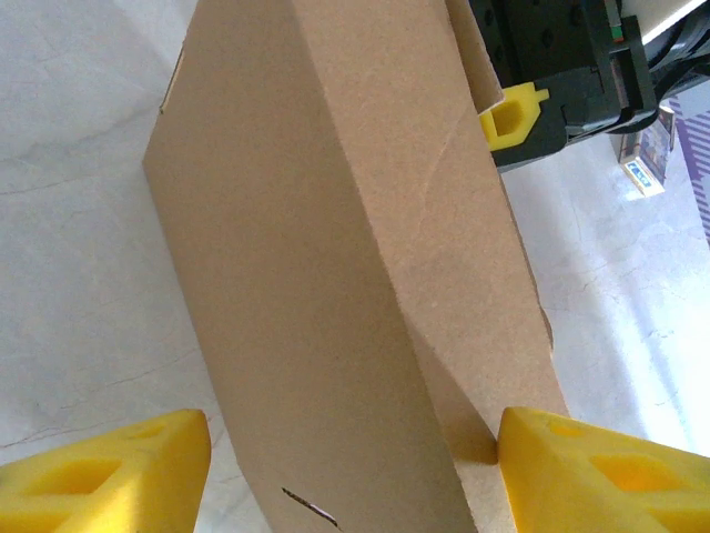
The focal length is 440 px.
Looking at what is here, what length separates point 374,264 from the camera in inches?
3.45

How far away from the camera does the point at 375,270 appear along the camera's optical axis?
8.8 centimetres

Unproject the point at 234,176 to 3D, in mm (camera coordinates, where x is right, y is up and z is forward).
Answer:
(-33, 26, 124)

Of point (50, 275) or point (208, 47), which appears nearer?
point (208, 47)

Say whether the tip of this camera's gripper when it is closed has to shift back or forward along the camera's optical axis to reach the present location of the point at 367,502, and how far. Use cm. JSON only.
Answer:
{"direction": "forward", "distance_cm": 2.2}

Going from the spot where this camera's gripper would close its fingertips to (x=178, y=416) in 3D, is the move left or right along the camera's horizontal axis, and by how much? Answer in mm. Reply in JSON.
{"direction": "left", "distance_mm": 34}

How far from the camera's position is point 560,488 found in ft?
0.221

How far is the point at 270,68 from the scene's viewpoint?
96 millimetres

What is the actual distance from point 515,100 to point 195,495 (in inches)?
5.77

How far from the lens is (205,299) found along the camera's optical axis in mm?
178

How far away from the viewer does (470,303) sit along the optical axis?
97 millimetres

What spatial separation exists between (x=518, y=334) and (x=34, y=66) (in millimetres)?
224

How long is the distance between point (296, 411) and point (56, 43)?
0.196 m

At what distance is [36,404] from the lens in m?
0.168

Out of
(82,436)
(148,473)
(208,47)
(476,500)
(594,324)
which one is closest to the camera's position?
(148,473)

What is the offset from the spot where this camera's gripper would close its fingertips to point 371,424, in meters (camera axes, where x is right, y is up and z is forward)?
(0.005, -0.002, 0.010)

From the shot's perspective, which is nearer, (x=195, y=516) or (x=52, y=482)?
(x=52, y=482)

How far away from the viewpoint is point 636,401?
1.311ft

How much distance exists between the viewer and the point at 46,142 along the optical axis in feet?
0.611

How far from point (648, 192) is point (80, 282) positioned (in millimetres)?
545

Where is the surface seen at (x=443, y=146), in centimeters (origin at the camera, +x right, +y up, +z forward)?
(2.2, 2.8, 10.0)

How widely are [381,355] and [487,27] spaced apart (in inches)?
6.46

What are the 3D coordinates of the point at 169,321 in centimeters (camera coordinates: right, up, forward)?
(-8.2, -2.5, 20.0)

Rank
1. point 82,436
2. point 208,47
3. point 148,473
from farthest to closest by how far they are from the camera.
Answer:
point 82,436, point 208,47, point 148,473

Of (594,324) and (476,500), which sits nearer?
(476,500)

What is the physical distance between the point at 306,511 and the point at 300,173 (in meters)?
0.122

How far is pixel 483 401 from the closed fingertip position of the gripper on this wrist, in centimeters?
2.9
